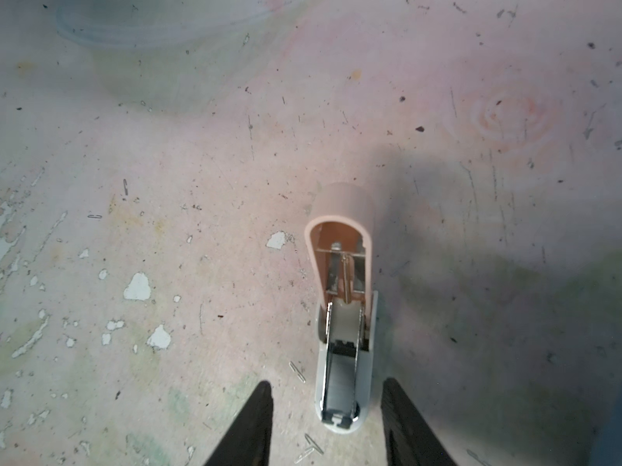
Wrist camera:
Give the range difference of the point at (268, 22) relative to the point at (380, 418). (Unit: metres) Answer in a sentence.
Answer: Along the optical axis, the point at (268, 22) is offset behind the point at (380, 418) by 0.061 m.
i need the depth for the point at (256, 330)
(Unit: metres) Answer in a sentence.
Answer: From the lens, the point at (256, 330) is about 0.152 m away.
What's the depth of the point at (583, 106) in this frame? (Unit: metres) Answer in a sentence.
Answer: From the lens, the point at (583, 106) is about 0.128 m away.
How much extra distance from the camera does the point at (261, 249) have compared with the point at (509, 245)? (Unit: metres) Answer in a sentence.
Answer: How much farther the point at (261, 249) is than the point at (509, 245) from the camera: 0.034 m.
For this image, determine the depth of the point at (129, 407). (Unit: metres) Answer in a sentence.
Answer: Relative to the camera, the point at (129, 407) sits at a depth of 0.165 m.
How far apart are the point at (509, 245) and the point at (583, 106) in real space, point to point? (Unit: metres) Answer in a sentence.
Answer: The point at (509, 245) and the point at (583, 106) sit about 0.076 m from each other.
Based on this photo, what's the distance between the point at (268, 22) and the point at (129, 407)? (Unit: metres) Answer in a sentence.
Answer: The actual distance between the point at (268, 22) and the point at (129, 407) is close to 0.253 m.
